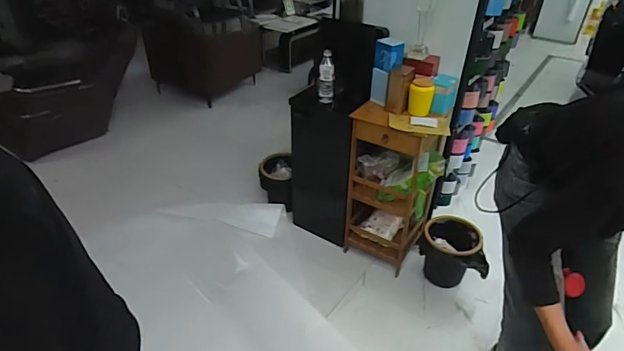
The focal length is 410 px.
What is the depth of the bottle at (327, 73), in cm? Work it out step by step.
Endpoints: (328, 49), (324, 103)
True size: about 22.6 cm
Size in pixels = sqrt((328 - 324)^2 + (103 - 49)^2) = 54 px
Distance from the camera = focal length * true size / size in pixels = 410 * 22.6 / 54 = 171.6 cm
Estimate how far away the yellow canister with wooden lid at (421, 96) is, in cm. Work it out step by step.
Endpoints: (424, 76), (417, 116)
True size: about 16.1 cm
Size in pixels = sqrt((424 - 417)^2 + (116 - 76)^2) = 41 px
Distance from the camera = focal length * true size / size in pixels = 410 * 16.1 / 41 = 161.0 cm
